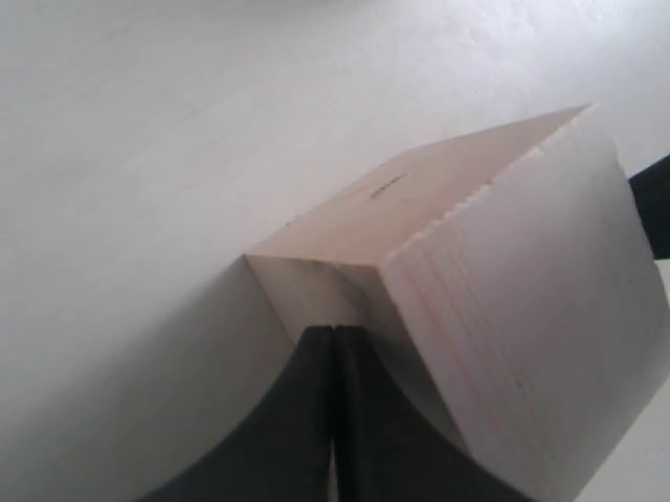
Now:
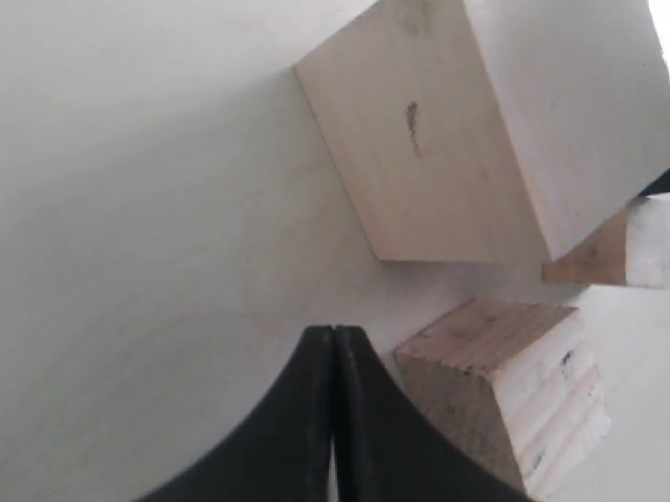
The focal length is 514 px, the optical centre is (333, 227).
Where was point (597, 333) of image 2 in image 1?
hidden
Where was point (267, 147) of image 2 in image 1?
[130, 302]
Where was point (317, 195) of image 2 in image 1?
[207, 334]
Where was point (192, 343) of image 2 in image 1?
out of view
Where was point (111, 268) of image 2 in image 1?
out of view
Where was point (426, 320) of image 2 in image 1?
hidden
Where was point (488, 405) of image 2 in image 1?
out of view
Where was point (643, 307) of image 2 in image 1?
hidden
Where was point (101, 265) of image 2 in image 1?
out of view
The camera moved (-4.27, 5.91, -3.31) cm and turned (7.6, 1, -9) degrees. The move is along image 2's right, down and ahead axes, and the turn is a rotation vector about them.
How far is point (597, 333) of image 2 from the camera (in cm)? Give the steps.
Same point in image 1: hidden, so can't triangulate
Depth ≈ 26.8 cm
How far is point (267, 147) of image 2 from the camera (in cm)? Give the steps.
Same point in image 1: (130, 302)
Lens distortion: small
Corrected for the turn = (130, 302) rotated by (-7.6, -1, 9) degrees = (99, 339)
Shift in y = 339 − 147 = 192 px
Pixels from centre = 339 − 227 = 112 px
Depth = (focal length × move down − pixels from centre × move ahead) ÷ shift = (514 × 5.91 − 112 × (-3.31)) ÷ 192 = (3037.74 − (-370.72)) ÷ 192 = 3408.46 ÷ 192 = 17.8 cm
